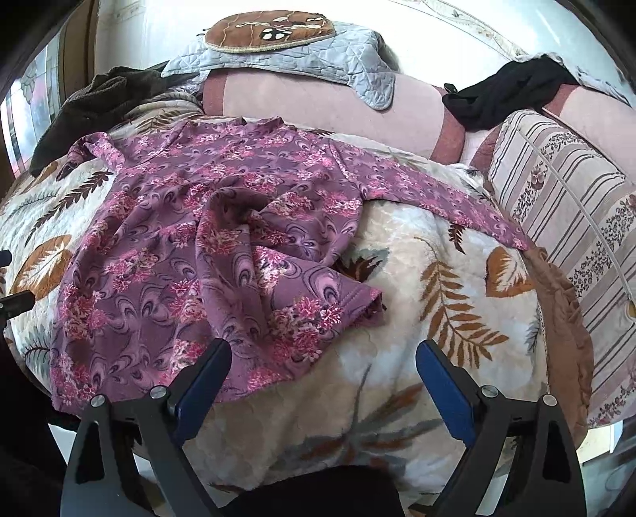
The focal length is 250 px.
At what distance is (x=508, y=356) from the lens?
0.221 m

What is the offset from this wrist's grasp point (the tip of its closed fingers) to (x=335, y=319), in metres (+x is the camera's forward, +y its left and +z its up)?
(0.071, -0.009, -0.003)

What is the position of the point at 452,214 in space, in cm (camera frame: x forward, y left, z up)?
(38.8, -23.3, 10.4)

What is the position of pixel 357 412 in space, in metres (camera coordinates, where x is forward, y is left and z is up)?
(0.180, -0.029, -0.118)

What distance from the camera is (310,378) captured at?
0.185 m

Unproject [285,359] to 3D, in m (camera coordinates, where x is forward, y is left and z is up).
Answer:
(0.184, 0.029, -0.069)

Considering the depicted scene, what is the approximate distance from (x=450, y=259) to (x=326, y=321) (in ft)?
0.728

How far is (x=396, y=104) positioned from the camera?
0.510 meters

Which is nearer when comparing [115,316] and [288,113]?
[115,316]

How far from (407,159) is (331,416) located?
1.819 ft

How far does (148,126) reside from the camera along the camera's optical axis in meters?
0.409

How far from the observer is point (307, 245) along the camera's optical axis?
0.860 feet

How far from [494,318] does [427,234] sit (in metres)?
0.147

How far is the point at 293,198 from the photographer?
0.299 metres

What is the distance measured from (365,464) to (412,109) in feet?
2.388

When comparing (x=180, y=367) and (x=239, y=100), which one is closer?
(x=180, y=367)

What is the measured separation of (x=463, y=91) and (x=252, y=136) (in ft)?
2.146

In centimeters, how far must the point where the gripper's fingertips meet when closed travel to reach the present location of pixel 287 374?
6.4

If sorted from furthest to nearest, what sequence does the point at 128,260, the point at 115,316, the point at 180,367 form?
1. the point at 128,260
2. the point at 115,316
3. the point at 180,367

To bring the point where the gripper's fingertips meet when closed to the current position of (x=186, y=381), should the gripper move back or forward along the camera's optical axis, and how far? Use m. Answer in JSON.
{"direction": "back", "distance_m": 0.056}

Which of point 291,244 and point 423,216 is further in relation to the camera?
point 423,216

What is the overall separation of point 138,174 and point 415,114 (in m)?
0.649

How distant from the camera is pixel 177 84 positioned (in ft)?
1.662

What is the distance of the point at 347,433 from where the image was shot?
0.570 ft

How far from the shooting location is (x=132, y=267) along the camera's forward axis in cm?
19.8

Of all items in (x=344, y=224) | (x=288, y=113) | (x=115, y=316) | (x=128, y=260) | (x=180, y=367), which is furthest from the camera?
(x=288, y=113)

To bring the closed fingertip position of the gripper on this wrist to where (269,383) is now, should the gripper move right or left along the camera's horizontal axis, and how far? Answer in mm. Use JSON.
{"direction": "left", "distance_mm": 33}
